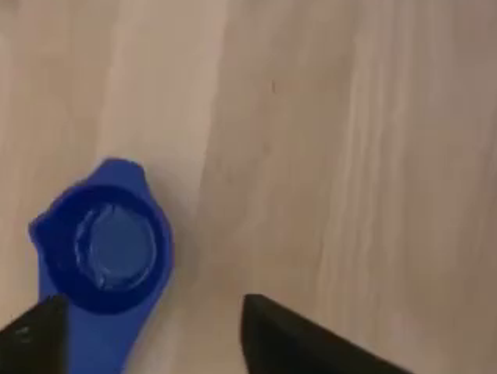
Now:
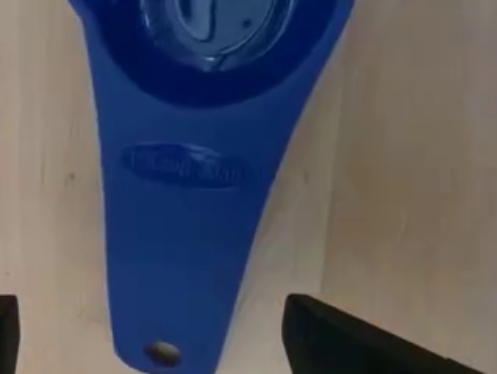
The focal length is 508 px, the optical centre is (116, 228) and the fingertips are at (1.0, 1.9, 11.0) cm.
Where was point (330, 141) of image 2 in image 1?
[172, 340]
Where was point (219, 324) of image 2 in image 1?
out of view
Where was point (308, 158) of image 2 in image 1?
[160, 347]
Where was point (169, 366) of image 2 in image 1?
out of view
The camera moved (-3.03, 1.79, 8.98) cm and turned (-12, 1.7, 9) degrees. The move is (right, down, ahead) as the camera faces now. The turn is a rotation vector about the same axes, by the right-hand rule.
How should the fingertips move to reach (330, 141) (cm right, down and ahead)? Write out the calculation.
In image 1: (172, 340)
Lens distortion: small
With the camera's turn undone = (172, 340) rotated by (12, -1.7, -9) degrees = (164, 223)
Disparity in x = 164 − 330 = -166 px
Pixels from centre = 164 − 116 = 48 px
Depth = (focal length × move right − pixels from centre × move ahead) ÷ disparity = (508 × (-3.03) − 48 × 8.98) ÷ (-166) = (-1539.24 − 431.04) ÷ (-166) = -1970.28 ÷ (-166) = 11.9 cm
Right of the camera = (x − centre x) × depth ÷ focal length = (330 − 116) × 11.9 ÷ 508 = 5.0 cm
Down from the camera = (y − centre y) × depth ÷ focal length = (141 − 228) × 11.9 ÷ 508 = -2.0 cm
From the fingertips = (right, down, depth) − fingertips = (5.0, -2.0, 11.9) − (1.0, 1.9, 11.0) = (4.0, -3.9, 0.9) cm
Between the fingers? no
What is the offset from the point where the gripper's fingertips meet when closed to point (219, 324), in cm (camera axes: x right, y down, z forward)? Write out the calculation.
In image 1: out of view, so can't triangulate
Depth ≈ 12.7 cm
Right of the camera = (x − centre x) × depth ÷ focal length = (219 − 116) × 12.7 ÷ 508 = 2.6 cm
Down from the camera = (y − centre y) × depth ÷ focal length = (324 − 228) × 12.7 ÷ 508 = 2.4 cm
From the fingertips = (right, down, depth) − fingertips = (2.6, 2.4, 12.7) − (1.0, 1.9, 11.0) = (1.6, 0.5, 1.7) cm
Between the fingers? maybe
